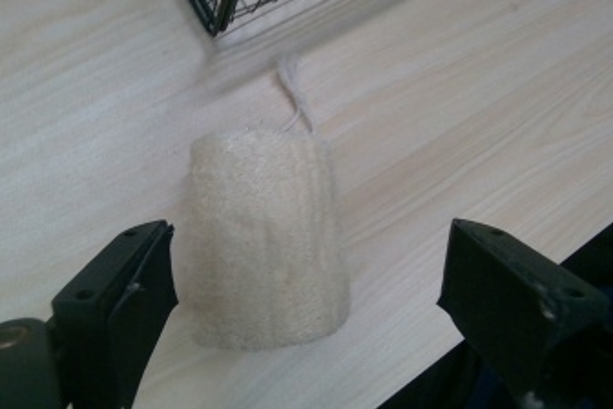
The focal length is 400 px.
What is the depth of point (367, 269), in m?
0.21
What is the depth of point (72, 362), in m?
0.07
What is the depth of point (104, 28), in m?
0.18
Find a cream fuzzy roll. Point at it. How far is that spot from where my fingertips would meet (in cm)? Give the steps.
Where the fingertips would meet: pixel (304, 245), depth ≈ 11.4 cm
Cream fuzzy roll: pixel (269, 296), depth ≈ 13.5 cm
Ahead = object depth - fingertip depth = 13.5 - 11.4 = 2.1 cm
Right of the fingertips ≈ -1.0 cm
Down from the fingertips ≈ 1.9 cm
Straight-line distance = √(ahead² + right² + down²) = √(2.1² + (-1.0)² + 1.9²) = 3.0 cm
